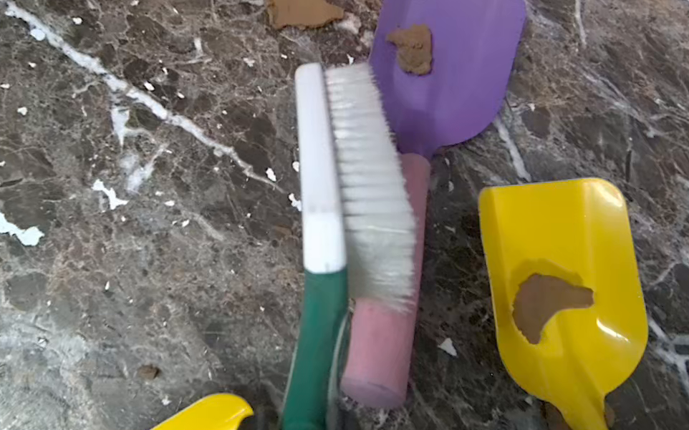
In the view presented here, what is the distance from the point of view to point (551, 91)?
0.268 meters

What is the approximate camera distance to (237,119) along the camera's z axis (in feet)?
0.772

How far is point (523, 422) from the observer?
0.225 m

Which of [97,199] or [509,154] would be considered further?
[509,154]

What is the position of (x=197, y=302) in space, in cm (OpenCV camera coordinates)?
(-6.6, 3.5, 21.2)

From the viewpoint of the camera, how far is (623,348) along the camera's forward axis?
0.226 m

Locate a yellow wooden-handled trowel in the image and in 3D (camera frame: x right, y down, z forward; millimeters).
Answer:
(564, 228), at (99, 4, 234)

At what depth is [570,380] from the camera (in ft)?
0.726

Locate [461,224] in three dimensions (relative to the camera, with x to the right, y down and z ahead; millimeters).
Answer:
(55, 3, 242)

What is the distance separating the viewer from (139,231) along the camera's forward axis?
21.5 centimetres

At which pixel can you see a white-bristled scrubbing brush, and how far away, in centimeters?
[354,179], 12.9 centimeters

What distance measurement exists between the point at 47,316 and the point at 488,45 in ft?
0.792

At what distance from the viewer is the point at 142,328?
20.6 cm

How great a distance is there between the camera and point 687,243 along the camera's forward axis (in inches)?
10.18

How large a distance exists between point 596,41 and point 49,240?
0.303 metres

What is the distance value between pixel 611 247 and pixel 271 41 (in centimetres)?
18.6

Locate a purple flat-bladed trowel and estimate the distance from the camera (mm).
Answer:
(451, 61), 251 mm

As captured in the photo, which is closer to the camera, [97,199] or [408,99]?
[97,199]

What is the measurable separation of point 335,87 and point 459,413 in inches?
5.59

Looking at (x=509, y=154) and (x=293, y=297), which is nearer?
(x=293, y=297)
